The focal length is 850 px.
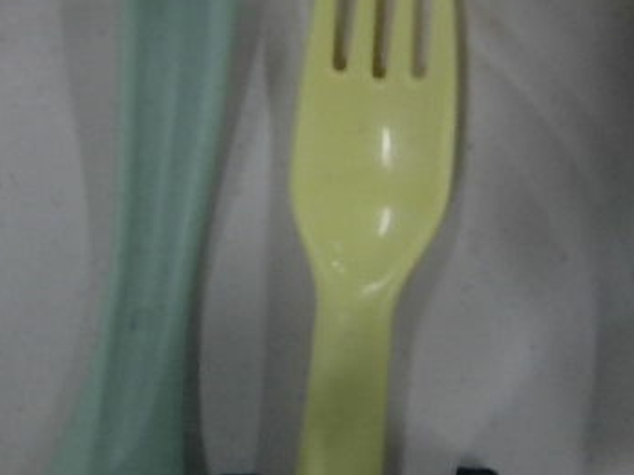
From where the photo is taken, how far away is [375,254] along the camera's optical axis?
133mm

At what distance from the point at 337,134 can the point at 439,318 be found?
3.7 cm

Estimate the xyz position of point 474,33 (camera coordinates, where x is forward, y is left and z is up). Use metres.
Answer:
(0.129, -0.024, 0.031)

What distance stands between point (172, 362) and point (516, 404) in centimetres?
5.9

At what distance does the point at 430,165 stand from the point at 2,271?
0.236 feet

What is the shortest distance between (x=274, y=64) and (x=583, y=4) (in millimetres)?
46

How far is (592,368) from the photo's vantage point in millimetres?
146

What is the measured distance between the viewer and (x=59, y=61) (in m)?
0.131

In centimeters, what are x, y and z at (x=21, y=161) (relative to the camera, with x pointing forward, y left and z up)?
(13.5, 4.8, 1.2)

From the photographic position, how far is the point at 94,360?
0.468 ft

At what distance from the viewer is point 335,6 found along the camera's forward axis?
12.5 centimetres

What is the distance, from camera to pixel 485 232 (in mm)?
141

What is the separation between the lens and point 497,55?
13.1 cm

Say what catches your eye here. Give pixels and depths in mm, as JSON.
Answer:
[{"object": "spoon", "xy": [156, 231], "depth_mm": 136}]

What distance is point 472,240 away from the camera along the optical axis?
141 mm
